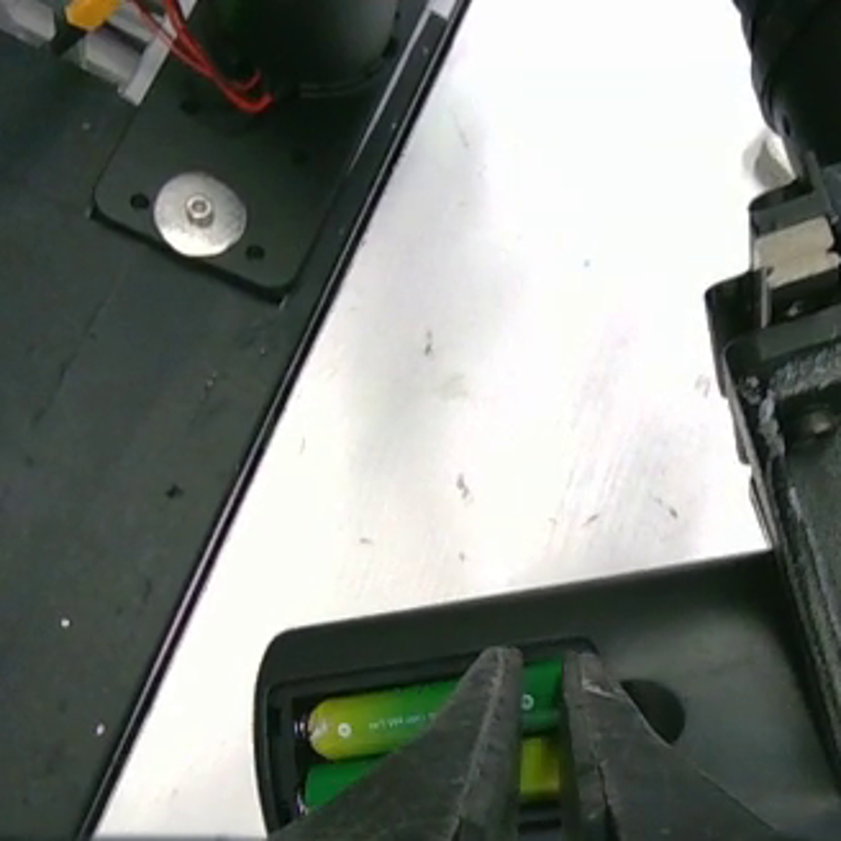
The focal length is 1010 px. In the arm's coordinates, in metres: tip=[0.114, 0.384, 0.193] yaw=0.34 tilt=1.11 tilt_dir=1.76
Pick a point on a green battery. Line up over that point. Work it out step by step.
Green battery: at (347, 726)
Where the gripper would land: (530, 684)
Error right in the picture ≈ -0.025 m
Error up in the picture ≈ -0.006 m
Picture right, in the arm's axes = (cos(yaw), sin(yaw)) = (cos(0.34), sin(0.34)) = (0.943, 0.333)
Picture up, in the arm's axes = (-sin(yaw), cos(yaw)) = (-0.333, 0.943)
Move = error right × picture right + error up × picture up = -0.025 × (0.943, 0.333) + (-0.006) × (-0.333, 0.943) = (-0.022, -0.014) m
Goal = tip + move = (0.114, 0.384) + (-0.022, -0.014) = (0.092, 0.370) m
Distance to move = √((-0.022)² + (-0.014)²) = 0.026 m
Lined up before the move (within 0.02 m)? 0.026 ≥ 0.02, so no
